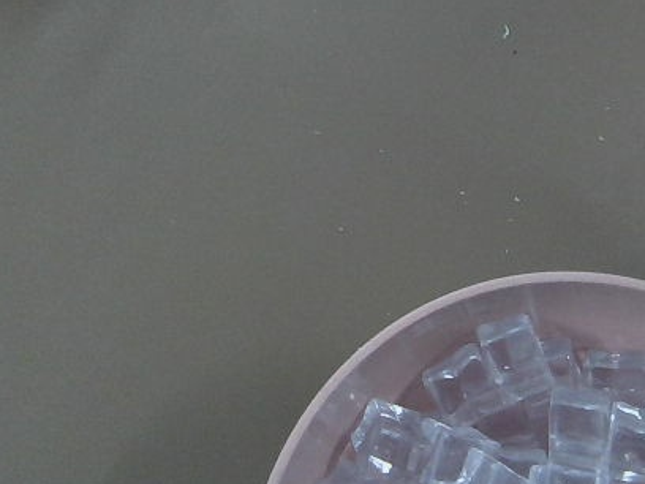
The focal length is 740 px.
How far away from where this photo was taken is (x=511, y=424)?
0.850 ft

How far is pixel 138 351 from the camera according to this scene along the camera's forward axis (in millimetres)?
333

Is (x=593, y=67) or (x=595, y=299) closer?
(x=595, y=299)

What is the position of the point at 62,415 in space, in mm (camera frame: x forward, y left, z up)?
(329, 114, -76)

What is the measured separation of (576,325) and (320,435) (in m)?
0.097

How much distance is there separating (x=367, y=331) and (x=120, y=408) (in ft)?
0.372

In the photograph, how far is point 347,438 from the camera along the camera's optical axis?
0.259m

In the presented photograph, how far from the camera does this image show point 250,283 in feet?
1.100

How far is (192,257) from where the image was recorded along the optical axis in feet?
1.116

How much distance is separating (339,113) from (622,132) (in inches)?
5.20

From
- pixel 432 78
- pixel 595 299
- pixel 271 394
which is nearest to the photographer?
pixel 595 299

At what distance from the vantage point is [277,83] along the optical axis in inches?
14.01

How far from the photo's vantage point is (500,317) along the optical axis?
253mm

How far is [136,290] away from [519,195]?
0.591ft

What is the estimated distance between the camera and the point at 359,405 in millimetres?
254

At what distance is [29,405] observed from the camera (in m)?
0.332

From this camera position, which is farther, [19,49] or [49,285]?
[19,49]

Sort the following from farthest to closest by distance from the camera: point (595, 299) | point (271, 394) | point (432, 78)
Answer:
point (432, 78)
point (271, 394)
point (595, 299)

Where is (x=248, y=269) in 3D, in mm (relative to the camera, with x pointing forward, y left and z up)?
(337, 33, -13)

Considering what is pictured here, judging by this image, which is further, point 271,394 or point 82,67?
point 82,67

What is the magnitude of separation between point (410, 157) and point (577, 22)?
106mm

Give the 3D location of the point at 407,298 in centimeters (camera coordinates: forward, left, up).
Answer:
(32.8, -3.8, -2.5)

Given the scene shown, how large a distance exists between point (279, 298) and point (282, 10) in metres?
0.145
